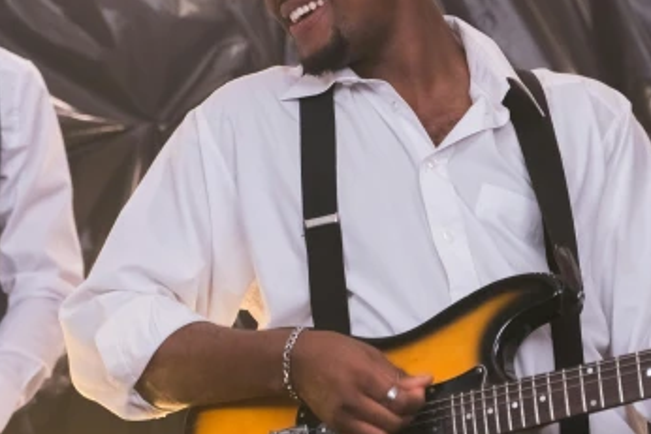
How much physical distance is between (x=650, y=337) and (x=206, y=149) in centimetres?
77

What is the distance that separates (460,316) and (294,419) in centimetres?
30

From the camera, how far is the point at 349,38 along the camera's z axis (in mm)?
2730

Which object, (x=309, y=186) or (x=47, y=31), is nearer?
(x=309, y=186)

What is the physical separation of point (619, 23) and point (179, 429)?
1243 mm

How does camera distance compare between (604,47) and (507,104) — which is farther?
(604,47)

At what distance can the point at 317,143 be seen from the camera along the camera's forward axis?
8.67 feet

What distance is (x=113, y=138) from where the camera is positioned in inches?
135

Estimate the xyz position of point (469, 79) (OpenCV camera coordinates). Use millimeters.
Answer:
(239, -228, 2808)

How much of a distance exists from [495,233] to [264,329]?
385mm

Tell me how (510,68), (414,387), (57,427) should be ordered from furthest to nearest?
1. (57,427)
2. (510,68)
3. (414,387)

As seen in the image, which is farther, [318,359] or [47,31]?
[47,31]

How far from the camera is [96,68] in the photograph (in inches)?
135

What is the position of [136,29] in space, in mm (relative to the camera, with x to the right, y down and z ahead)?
(-384, -382, 3438)

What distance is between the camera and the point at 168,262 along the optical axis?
2.68 m

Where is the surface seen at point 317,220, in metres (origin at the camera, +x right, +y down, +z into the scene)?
(-0.01, 0.01, 2.55)

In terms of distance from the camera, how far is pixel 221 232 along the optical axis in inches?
106

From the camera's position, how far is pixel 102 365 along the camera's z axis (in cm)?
264

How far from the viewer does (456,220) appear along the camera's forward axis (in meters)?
2.58

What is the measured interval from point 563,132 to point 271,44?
946 millimetres

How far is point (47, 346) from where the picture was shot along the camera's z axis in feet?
10.5

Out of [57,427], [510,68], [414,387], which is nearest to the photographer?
[414,387]

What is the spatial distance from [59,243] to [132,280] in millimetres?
624
